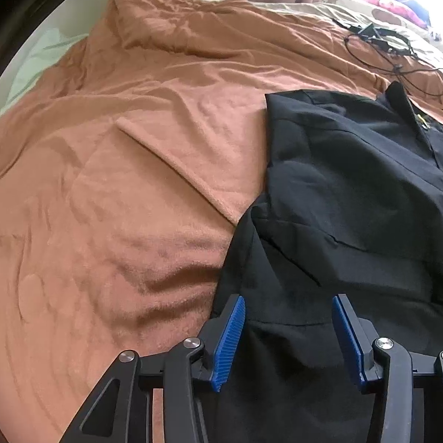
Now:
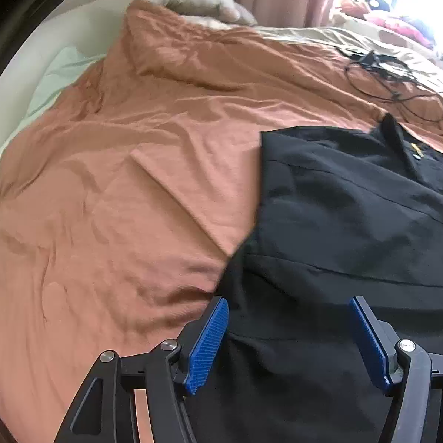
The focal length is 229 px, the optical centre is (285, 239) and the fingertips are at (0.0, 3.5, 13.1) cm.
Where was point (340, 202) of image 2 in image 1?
[357, 166]
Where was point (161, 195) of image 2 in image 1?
[152, 161]
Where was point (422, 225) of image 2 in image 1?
[431, 197]
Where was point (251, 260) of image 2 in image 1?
[262, 225]
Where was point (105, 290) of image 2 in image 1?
[86, 278]
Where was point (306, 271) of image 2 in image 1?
[323, 240]
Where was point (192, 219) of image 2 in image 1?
[189, 185]
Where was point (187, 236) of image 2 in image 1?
[185, 206]
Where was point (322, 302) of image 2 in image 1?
[341, 279]
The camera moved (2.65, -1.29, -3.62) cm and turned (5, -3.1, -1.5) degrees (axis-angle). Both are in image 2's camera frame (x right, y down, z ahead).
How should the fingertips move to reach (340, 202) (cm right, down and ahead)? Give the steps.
Match in image 1: (357, 166)
Lens distortion: too large to triangulate
Depth by eye ≈ 26.5 cm
Right of the camera ≈ 6.6 cm
Down from the camera ≈ -4.4 cm
Offset = (right, down, depth) - fingertips = (6.6, -4.4, 26.5) - (0.0, 3.5, 13.1) = (6.6, -7.9, 13.4) cm
Is that point where the fingertips would close? no
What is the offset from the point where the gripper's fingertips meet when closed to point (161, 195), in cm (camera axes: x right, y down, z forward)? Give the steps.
Match in image 1: (152, 161)
Lens distortion: too large to triangulate
Depth by eye ≈ 25.9 cm
Right of the camera ≈ -15.9 cm
Down from the camera ≈ -5.7 cm
Offset = (right, down, depth) - fingertips = (-15.9, -5.7, 25.9) - (0.0, 3.5, 13.1) = (-15.9, -9.2, 12.8) cm
Is that point where the fingertips would close? no
